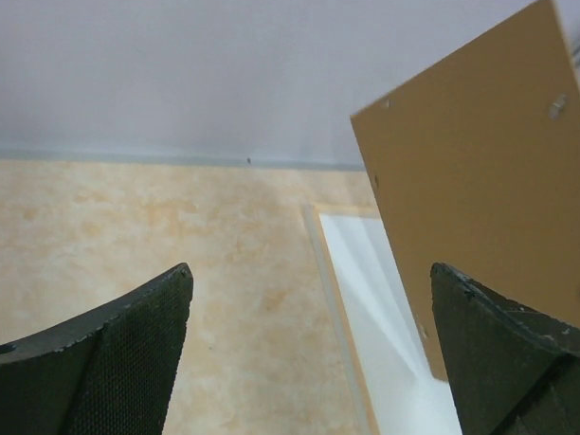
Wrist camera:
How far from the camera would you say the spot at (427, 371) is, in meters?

I'd estimate 0.639 m.

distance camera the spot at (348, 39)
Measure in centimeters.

Roughly 60.0 cm from the viewpoint.

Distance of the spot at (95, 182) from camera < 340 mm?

no

